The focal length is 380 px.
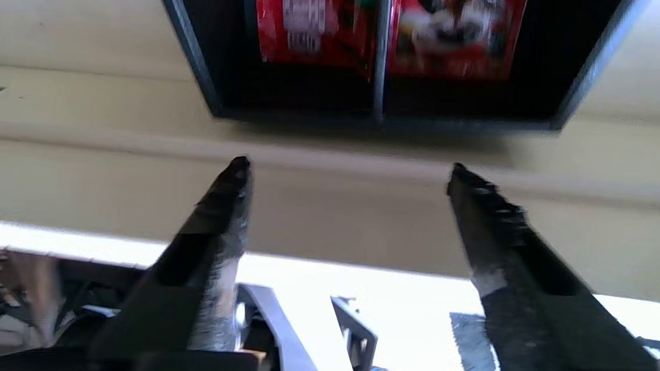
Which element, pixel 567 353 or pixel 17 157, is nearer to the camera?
pixel 567 353

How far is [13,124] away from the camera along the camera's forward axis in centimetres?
21.6

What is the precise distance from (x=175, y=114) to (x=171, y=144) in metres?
0.026

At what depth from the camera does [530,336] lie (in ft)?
0.272

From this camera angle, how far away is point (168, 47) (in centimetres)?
24.7

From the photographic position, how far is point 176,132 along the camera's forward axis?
216 millimetres

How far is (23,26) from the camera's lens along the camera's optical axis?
0.249 meters

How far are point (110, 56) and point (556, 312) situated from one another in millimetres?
291

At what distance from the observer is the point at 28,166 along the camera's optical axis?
0.202 m

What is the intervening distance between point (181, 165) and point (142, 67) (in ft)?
0.329

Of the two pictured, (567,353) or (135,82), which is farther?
(135,82)

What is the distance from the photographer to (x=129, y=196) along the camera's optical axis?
0.617 ft

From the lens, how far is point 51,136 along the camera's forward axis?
216 mm

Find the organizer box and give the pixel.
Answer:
(387,54)

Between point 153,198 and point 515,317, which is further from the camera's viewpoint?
point 153,198

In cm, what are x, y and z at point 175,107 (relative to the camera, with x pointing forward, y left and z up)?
(23.4, 9.8, 5.0)

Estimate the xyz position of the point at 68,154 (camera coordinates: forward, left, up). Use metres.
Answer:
(0.210, 0.152, 0.018)

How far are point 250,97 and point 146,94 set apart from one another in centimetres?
9.2
